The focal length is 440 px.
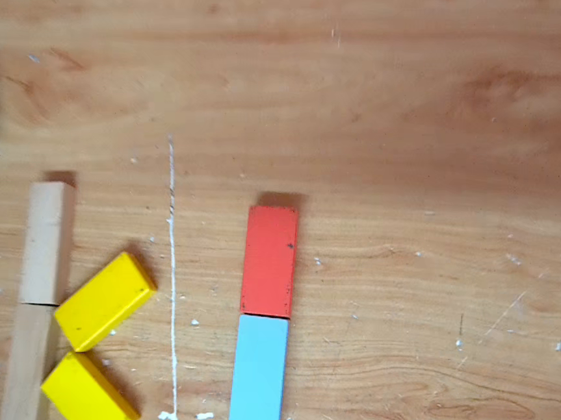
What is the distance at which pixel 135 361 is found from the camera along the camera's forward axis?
264 mm

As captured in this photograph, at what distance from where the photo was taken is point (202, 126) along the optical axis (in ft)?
0.985

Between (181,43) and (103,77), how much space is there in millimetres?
61

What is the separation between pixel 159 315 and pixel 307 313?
94 millimetres

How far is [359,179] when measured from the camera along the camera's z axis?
28.1cm

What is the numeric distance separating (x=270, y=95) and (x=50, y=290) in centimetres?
18.8

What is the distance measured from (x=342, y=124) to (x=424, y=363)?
14.5 cm

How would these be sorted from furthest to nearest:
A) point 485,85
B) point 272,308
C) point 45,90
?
1. point 45,90
2. point 485,85
3. point 272,308

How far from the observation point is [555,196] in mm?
267

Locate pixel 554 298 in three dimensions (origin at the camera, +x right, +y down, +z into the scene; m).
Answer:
(0.151, 0.047, 0.253)

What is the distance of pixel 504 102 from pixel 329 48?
0.369 feet

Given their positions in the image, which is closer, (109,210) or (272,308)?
(272,308)

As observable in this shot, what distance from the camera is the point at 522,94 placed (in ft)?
0.935

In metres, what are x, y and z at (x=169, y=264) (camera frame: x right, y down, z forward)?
(-0.073, 0.034, 0.278)

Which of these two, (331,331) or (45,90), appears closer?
(331,331)

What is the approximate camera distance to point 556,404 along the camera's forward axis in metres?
0.238

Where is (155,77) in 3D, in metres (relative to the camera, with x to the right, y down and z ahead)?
(-0.089, -0.086, 0.314)

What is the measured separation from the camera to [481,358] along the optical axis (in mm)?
247

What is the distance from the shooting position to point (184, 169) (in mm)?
294

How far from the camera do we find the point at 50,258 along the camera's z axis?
27.4 cm

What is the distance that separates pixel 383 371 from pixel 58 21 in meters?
0.327

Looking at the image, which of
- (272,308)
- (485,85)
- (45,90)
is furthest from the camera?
(45,90)

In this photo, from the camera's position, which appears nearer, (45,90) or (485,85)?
(485,85)
